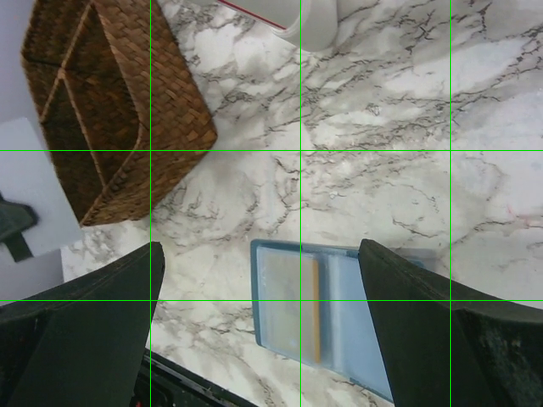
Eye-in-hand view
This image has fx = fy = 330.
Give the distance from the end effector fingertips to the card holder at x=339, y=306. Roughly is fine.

13 cm

